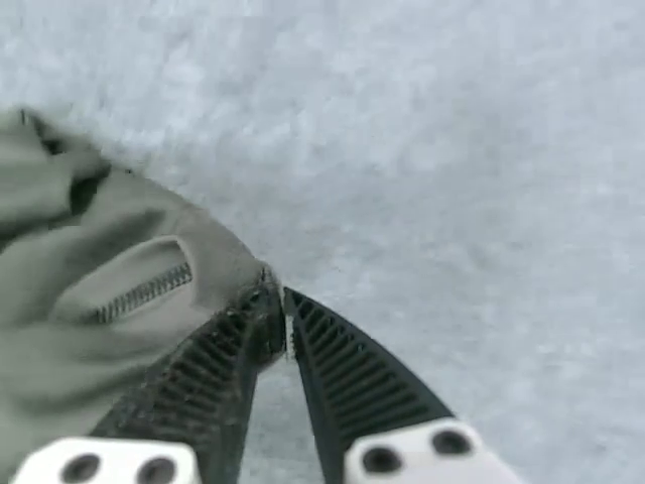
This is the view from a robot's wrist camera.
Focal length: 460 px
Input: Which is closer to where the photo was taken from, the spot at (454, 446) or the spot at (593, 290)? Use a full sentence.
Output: Weighing the spot at (454, 446) against the spot at (593, 290) for camera distance, the nearer is the spot at (454, 446).
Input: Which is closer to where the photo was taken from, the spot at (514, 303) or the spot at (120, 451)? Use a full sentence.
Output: Weighing the spot at (514, 303) against the spot at (120, 451) for camera distance, the nearer is the spot at (120, 451).
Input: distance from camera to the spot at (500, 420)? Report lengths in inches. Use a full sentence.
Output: The distance from the camera to the spot at (500, 420) is 11.0 inches.
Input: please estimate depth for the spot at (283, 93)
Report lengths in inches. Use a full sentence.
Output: The spot at (283, 93) is at a depth of 9.6 inches.
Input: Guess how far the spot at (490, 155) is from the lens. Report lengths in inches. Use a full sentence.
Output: The distance between the lens and the spot at (490, 155) is 10.9 inches.
